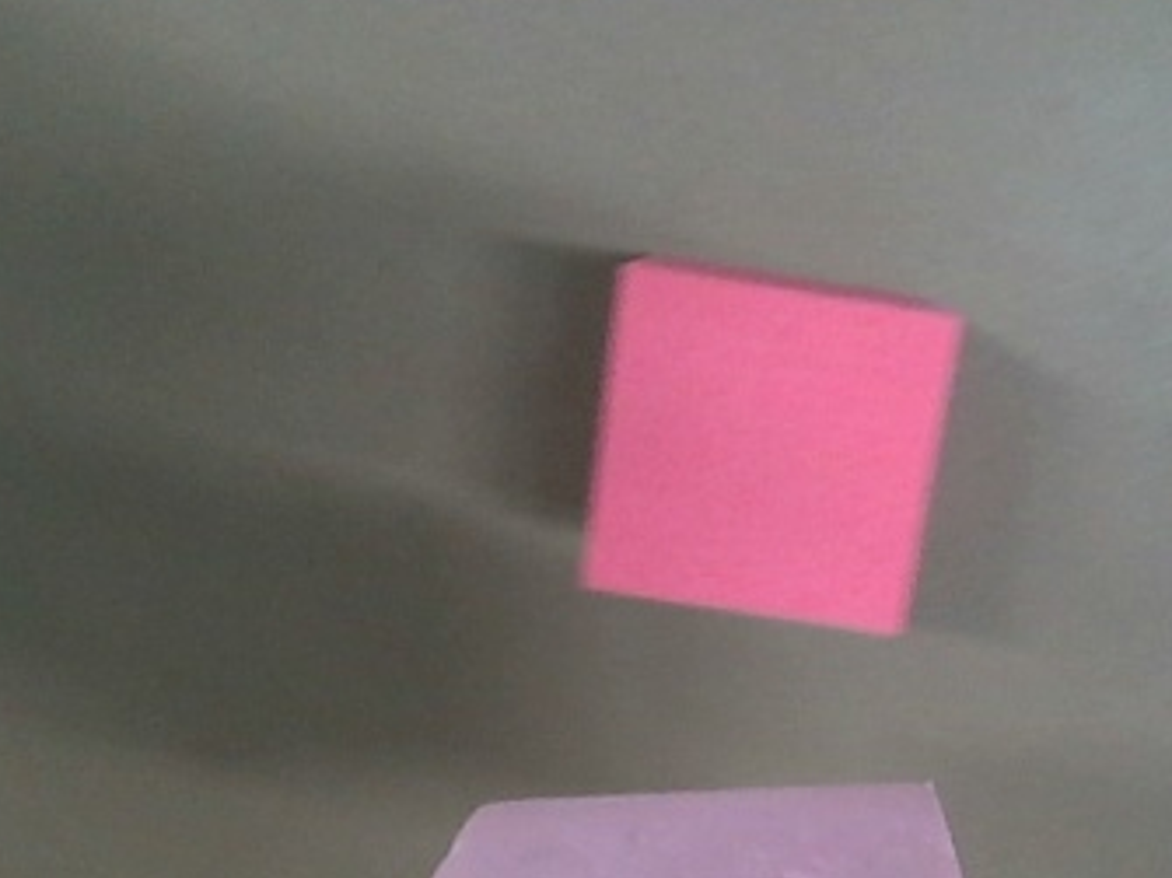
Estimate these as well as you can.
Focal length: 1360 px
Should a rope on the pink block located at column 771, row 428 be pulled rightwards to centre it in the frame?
no
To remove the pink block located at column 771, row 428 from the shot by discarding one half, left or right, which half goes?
right
